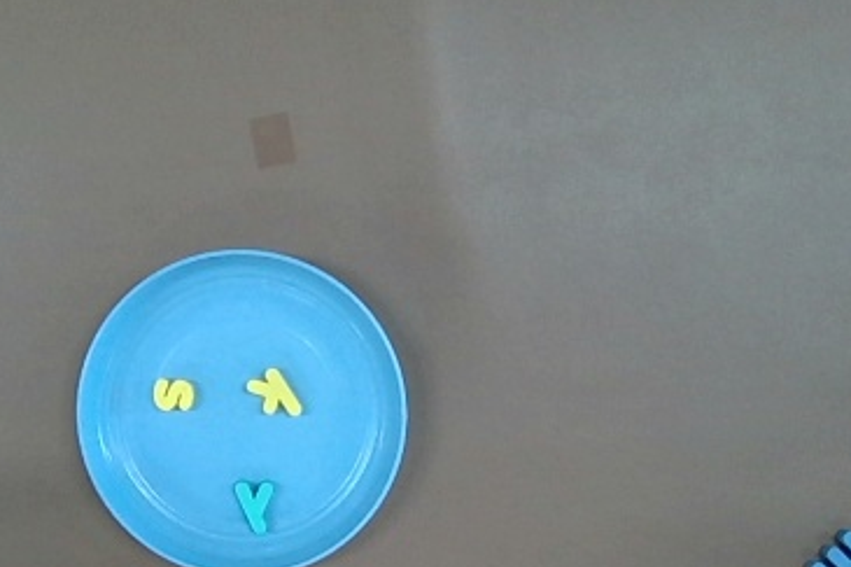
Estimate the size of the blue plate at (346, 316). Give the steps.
Actual size ≈ 19.9 cm
Opposite edges: (125, 296), (359, 531)
Apparent size = √((359 - 125)² + (531 - 296)²) = 332 px
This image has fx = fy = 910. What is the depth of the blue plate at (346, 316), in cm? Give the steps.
Depth = focal length · actual size / apparent size = 910 · 19.9 / 332 = 54.5 cm
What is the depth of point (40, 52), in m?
0.540
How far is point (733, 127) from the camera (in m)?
0.538
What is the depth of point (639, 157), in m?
0.541
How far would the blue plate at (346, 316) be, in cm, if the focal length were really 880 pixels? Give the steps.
Depth = focal length · actual size / apparent size = 880 · 19.9 / 332 = 52.7 cm
